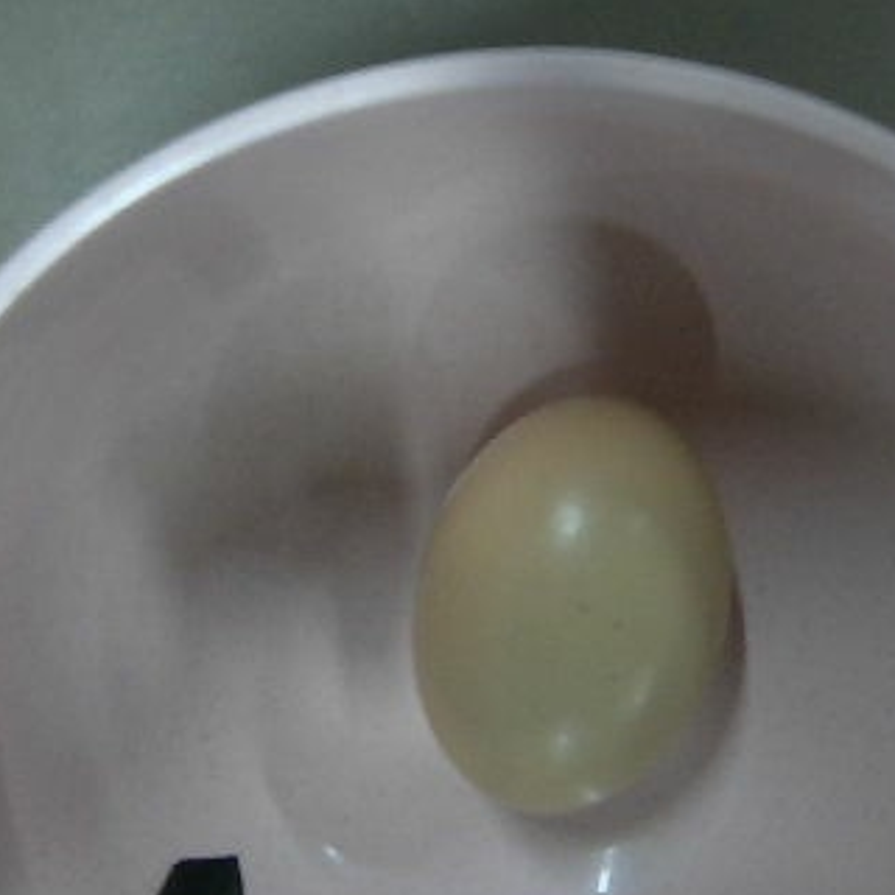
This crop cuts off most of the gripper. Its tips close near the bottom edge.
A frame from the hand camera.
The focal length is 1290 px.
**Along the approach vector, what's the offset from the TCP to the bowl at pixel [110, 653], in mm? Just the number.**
14

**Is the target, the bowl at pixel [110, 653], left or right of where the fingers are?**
left

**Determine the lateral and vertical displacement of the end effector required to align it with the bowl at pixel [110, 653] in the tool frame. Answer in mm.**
68 to the left and 26 up

